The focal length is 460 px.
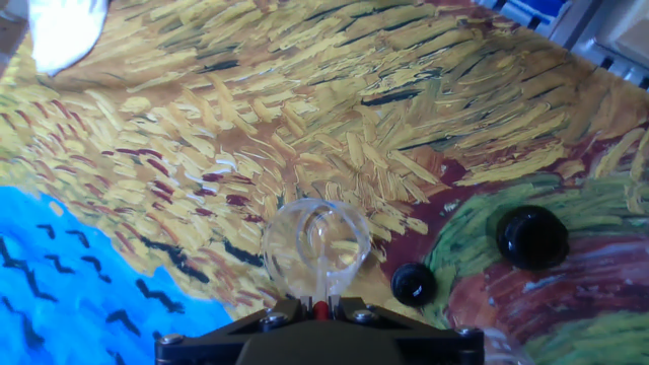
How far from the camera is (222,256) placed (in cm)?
51.4

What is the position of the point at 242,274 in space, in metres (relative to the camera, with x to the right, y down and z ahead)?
(-0.094, 0.106, 0.508)

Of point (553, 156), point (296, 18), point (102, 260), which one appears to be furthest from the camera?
point (102, 260)

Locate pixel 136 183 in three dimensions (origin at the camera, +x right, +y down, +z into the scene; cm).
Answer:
(-22.4, 0.6, 53.7)

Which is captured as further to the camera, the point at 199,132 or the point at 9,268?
the point at 9,268

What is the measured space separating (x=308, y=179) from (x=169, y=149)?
169 mm

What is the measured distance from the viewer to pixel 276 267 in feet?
1.64

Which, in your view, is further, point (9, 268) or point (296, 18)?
point (9, 268)

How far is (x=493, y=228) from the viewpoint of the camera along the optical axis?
0.46 meters

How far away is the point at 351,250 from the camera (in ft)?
1.58

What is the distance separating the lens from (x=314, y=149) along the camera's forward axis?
49.8cm

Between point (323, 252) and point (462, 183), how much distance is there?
16.2 centimetres

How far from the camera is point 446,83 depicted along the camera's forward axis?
47.5 centimetres

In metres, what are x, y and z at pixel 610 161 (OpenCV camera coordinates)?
(0.272, -0.016, 0.443)

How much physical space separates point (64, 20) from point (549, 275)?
2.017 ft

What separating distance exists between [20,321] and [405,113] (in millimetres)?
522

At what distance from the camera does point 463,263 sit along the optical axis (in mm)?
463

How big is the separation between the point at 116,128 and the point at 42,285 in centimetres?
21.1

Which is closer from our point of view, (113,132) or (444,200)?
(444,200)

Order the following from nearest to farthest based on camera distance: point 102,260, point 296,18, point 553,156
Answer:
1. point 553,156
2. point 296,18
3. point 102,260

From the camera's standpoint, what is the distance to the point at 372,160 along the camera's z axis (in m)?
0.49

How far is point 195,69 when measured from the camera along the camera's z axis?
527mm

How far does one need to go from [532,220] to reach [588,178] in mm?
128
